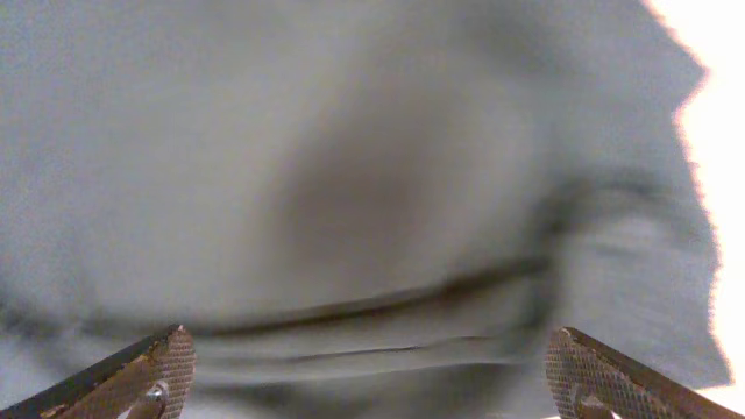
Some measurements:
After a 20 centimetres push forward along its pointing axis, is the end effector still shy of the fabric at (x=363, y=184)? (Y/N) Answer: N.
